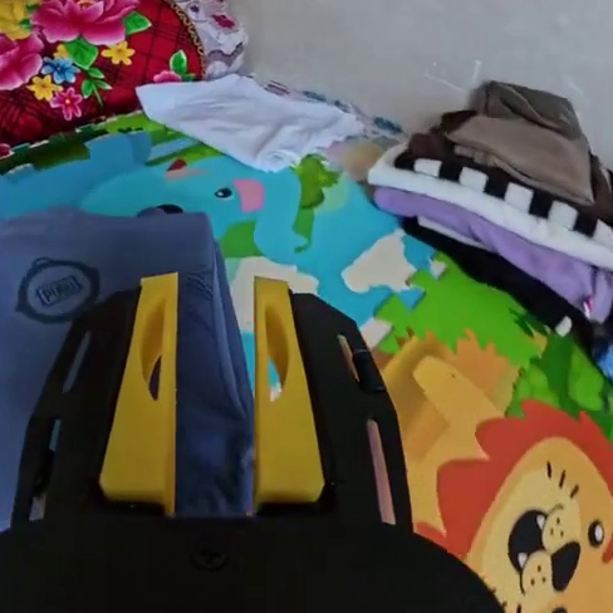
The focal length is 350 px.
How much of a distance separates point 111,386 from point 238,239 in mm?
376

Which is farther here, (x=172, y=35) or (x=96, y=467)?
(x=172, y=35)

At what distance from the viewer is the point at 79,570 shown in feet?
0.122

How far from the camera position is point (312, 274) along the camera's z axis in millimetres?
414

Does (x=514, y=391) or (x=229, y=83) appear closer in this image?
(x=514, y=391)

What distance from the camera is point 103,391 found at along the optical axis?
69 mm

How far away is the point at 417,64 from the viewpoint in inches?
24.40

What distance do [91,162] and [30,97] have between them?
0.206m

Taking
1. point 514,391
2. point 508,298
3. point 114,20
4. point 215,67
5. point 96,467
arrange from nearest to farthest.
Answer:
point 96,467
point 514,391
point 508,298
point 114,20
point 215,67

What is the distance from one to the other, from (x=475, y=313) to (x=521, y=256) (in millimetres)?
95

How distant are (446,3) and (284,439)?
777 millimetres

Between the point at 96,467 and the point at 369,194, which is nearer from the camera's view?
the point at 96,467

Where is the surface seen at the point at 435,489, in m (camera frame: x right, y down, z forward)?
(0.116, 0.152, 0.277)

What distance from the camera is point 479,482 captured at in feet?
0.937

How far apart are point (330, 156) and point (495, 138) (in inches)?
11.15

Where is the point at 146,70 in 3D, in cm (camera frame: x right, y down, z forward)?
(-31.3, -50.2, 59.0)

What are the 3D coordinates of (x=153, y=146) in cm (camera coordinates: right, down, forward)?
(-26.0, -28.6, 54.4)

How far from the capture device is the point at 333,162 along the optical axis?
59.2 centimetres

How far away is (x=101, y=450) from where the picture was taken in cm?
5.9

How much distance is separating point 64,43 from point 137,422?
2.769ft

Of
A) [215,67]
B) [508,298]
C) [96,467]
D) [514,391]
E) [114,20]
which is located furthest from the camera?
[215,67]

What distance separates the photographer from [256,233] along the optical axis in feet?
1.450

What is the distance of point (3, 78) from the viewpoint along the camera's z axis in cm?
40.7
